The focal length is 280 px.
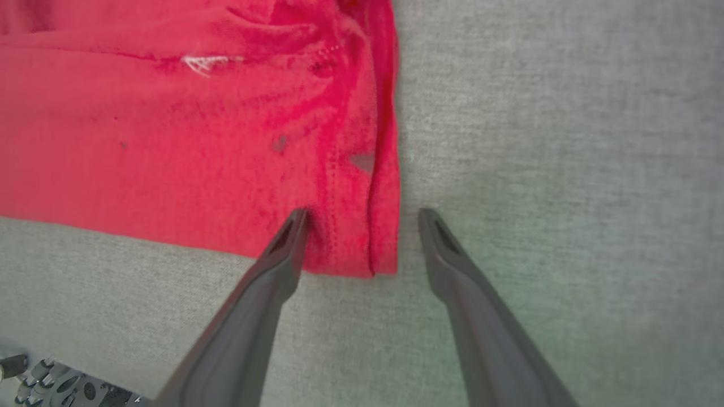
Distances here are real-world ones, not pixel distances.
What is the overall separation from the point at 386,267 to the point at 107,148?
139mm

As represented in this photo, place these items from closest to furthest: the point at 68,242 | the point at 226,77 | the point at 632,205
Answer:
the point at 632,205, the point at 226,77, the point at 68,242

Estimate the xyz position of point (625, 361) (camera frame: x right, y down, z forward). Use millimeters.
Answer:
(91, 56, 89)

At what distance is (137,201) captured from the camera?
0.410ft

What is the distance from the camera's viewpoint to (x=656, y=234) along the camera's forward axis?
86mm

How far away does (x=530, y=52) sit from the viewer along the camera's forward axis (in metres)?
0.092

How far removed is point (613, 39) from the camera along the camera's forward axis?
0.088 metres

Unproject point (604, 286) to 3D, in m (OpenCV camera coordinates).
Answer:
(0.082, 0.029, 0.089)

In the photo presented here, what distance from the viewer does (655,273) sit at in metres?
0.086

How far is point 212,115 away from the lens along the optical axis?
0.372ft

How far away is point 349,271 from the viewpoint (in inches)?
4.16

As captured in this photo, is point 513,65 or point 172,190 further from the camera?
point 172,190

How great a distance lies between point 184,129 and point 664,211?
18.0 cm

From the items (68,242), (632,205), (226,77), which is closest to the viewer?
(632,205)

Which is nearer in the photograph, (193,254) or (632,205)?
(632,205)

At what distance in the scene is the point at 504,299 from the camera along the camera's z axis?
0.096m

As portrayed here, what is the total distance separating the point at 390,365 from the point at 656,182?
4.38 inches

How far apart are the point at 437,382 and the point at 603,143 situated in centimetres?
10.2

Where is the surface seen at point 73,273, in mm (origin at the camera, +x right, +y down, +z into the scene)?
(-147, 38, 135)

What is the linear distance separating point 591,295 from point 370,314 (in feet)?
0.251

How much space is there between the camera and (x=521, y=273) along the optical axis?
94 millimetres

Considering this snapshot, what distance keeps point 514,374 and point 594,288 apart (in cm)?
6.0
